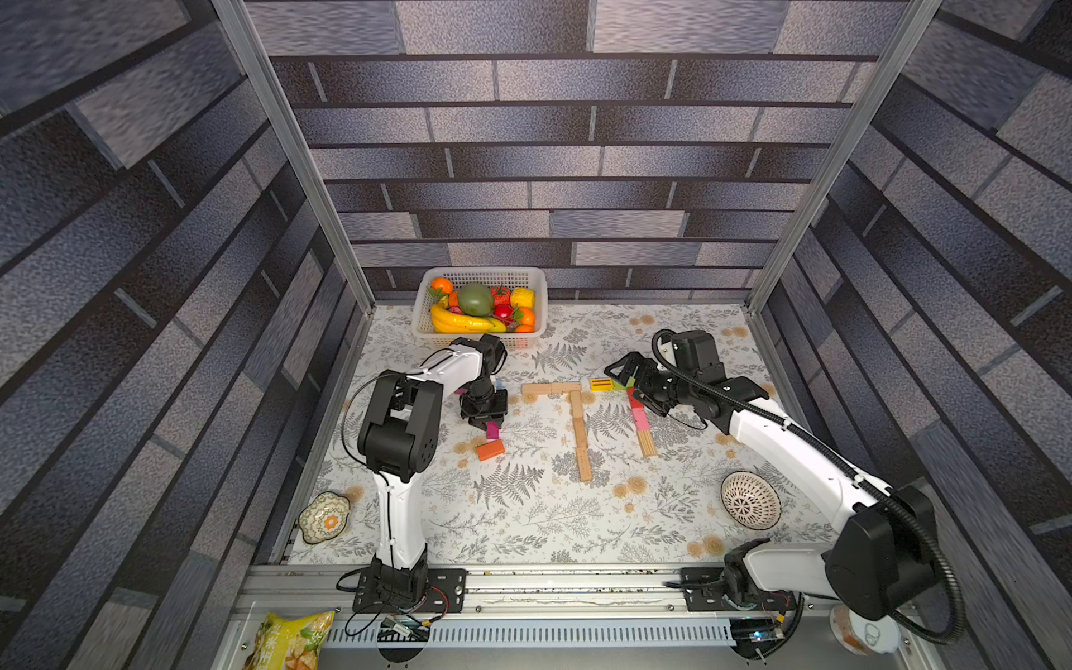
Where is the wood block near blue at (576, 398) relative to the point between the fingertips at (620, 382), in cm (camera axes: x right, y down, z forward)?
-7.4, 5.9, 18.4
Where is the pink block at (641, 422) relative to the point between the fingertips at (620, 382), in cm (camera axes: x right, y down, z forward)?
7.9, 11.1, 14.0
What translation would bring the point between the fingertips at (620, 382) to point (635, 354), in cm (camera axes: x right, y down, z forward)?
1.1, -6.2, -8.8
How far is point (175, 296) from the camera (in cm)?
60.9
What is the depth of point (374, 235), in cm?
109.2
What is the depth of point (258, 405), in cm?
79.3
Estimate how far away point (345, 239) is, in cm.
109.0
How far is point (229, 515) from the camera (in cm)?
72.4
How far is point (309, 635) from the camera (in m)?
0.682
